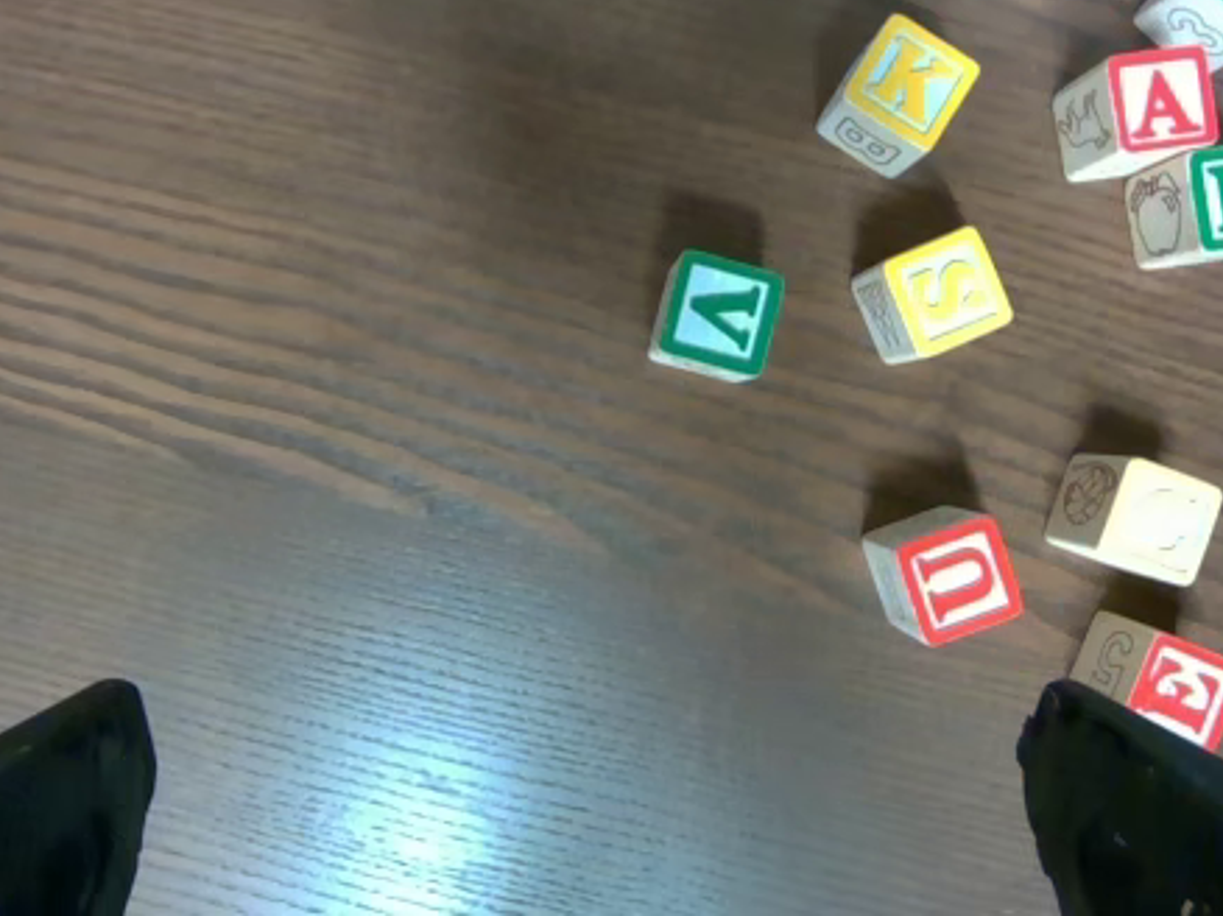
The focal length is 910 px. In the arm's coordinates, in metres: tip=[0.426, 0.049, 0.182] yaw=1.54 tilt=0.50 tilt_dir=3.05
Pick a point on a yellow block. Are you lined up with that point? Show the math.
Yellow block: pixel (917, 76)
Where the gripper would land: (553, 552)
Offset right in the picture ≈ 0.103 m
Offset up in the picture ≈ 0.140 m
Picture right, in the arm's axes = (cos(yaw), sin(yaw)) = (cos(1.54), sin(1.54)) = (0.031, 1.000)
Picture up, in the arm's axes = (-sin(yaw), cos(yaw)) = (-1.000, 0.031)
Move = offset right × picture right + offset up × picture up = 0.103 × (0.031, 1.000) + 0.140 × (-1.000, 0.031) = (-0.137, 0.107) m
New position = tip + move = (0.426, 0.049) + (-0.137, 0.107) = (0.289, 0.156) m
Length of the move = √((-0.137)² + 0.107²) = 0.174 m
Lined up (within 0.02 m)? 0.174 ≥ 0.02, so no
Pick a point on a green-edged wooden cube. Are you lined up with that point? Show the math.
Green-edged wooden cube: pixel (724, 297)
Where the gripper would land: (553, 552)
Offset right in the picture ≈ 0.047 m
Offset up in the picture ≈ 0.075 m
Picture right, in the arm's axes = (cos(yaw), sin(yaw)) = (cos(1.54), sin(1.54)) = (0.031, 1.000)
Picture up, in the arm's axes = (-sin(yaw), cos(yaw)) = (-1.000, 0.031)
Move = offset right × picture right + offset up × picture up = 0.047 × (0.031, 1.000) + 0.075 × (-1.000, 0.031) = (-0.074, 0.049) m
New position = tip + move = (0.426, 0.049) + (-0.074, 0.049) = (0.352, 0.098) m
Length of the move = √((-0.074)² + 0.049²) = 0.089 m
Lined up (within 0.02 m)? 0.089 ≥ 0.02, so no
